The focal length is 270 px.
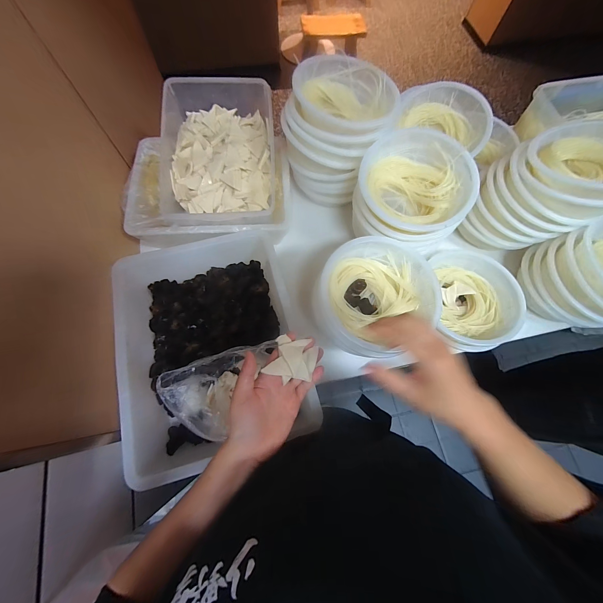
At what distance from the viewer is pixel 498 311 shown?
1.635ft

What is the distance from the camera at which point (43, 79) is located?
1.317 feet

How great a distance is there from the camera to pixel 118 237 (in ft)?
1.71

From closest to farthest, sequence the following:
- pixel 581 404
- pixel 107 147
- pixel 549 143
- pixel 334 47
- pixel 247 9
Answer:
pixel 549 143 < pixel 107 147 < pixel 581 404 < pixel 247 9 < pixel 334 47

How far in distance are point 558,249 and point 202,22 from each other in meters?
2.14

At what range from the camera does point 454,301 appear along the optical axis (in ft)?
1.70

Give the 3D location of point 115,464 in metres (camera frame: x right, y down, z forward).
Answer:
(-0.253, 0.221, 0.365)

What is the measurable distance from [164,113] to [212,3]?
1.71m

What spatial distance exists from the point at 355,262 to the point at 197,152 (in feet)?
1.22

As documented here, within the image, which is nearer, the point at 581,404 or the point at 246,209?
the point at 246,209

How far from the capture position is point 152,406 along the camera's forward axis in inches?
16.73

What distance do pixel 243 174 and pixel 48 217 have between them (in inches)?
12.48

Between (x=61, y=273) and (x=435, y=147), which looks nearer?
(x=61, y=273)

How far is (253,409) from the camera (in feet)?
0.95

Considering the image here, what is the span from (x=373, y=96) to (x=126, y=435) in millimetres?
696

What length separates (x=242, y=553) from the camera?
7.27 inches

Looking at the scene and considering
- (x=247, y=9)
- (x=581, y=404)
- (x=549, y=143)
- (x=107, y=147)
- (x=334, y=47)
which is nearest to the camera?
(x=549, y=143)

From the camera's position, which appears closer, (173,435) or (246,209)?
(173,435)

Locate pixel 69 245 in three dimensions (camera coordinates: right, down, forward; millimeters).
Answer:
(-365, -88, 422)

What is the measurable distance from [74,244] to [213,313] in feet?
0.79

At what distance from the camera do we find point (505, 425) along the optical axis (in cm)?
27.2

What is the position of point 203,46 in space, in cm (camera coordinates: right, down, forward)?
(-59.9, -156.3, 164.2)

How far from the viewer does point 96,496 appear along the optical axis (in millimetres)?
324
